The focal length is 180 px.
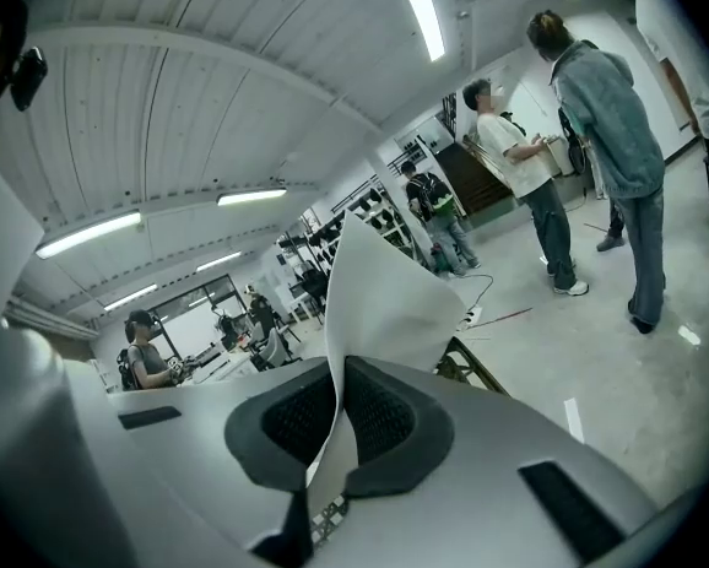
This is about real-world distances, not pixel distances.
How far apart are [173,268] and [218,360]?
350.1cm

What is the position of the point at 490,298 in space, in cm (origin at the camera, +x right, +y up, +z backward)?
(128.5, -16.3, -156.9)

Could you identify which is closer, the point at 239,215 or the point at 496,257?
the point at 496,257

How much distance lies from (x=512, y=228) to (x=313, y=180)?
4.095 meters

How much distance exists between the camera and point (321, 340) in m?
3.106

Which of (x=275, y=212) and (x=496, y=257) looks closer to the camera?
(x=496, y=257)

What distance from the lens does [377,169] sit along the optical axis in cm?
323.0

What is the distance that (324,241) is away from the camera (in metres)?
4.009

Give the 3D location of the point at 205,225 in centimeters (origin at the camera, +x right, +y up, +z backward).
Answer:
(-279.9, 105.2, -278.9)

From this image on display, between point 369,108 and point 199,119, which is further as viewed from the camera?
point 369,108

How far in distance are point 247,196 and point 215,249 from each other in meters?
2.282

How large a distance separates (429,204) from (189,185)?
10.350 ft

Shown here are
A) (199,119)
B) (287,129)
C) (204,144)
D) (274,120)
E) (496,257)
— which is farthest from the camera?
(496,257)

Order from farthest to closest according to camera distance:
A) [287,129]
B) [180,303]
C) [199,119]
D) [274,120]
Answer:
1. [180,303]
2. [287,129]
3. [274,120]
4. [199,119]

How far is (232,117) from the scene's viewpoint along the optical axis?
1244 millimetres

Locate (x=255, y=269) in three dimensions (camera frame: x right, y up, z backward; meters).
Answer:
(-3.005, 0.409, -5.225)

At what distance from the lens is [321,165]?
3256 mm

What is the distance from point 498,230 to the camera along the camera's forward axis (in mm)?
2825

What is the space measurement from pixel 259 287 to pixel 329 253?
8.412 feet

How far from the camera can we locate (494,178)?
3.885 meters

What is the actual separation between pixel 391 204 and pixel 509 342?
3.040 metres

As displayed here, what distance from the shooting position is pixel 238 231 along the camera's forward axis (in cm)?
392.7

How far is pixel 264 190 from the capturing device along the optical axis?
244.4 centimetres
